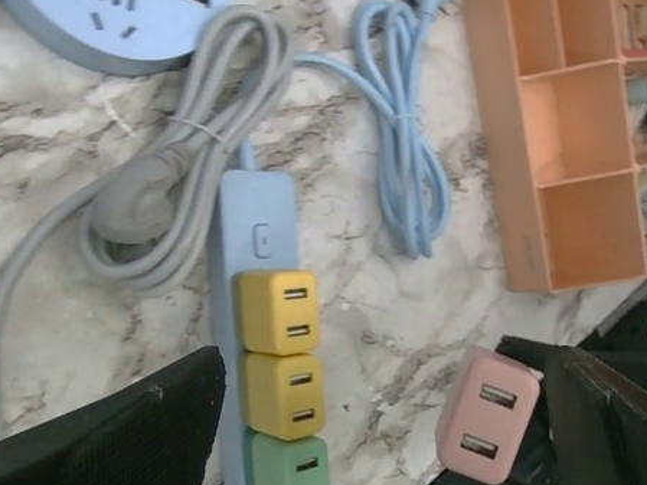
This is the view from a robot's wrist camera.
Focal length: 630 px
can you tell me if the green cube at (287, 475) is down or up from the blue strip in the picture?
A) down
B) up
A
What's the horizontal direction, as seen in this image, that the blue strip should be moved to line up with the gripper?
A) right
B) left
A
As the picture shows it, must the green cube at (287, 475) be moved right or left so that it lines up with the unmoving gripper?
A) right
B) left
A
